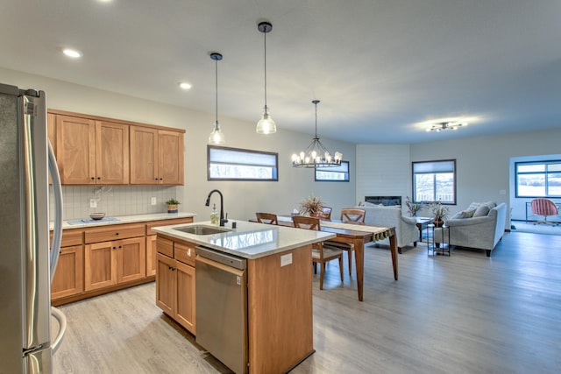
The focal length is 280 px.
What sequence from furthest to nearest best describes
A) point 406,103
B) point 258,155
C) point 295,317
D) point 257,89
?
point 258,155 > point 406,103 > point 257,89 > point 295,317

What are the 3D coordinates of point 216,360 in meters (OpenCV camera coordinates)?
(-0.50, 1.34, 2.13)

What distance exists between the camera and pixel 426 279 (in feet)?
12.5

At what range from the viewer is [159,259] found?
9.04ft

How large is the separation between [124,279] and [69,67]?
2.57 m

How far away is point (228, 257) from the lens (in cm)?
189

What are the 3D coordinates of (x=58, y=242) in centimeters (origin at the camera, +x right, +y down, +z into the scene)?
(-88, 22, 110)

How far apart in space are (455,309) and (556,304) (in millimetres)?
1143

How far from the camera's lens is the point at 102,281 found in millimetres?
3316

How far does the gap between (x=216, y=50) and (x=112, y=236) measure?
250 cm

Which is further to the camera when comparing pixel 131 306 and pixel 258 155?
pixel 258 155

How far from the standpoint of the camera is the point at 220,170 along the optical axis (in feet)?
17.1

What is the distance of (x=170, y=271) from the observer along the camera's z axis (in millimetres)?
2594

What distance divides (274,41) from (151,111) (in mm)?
2618

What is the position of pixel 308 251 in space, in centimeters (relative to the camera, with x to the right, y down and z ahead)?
(22, 52, 221)

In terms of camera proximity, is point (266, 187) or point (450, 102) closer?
point (450, 102)

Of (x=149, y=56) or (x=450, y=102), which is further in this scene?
(x=450, y=102)

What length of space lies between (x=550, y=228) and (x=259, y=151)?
869 cm

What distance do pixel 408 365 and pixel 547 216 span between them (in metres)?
10.4

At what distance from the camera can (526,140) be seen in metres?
7.09

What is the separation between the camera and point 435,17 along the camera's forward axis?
2.22 metres

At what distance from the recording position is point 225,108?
4.74 m

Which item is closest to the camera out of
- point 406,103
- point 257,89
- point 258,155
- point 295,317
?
point 295,317
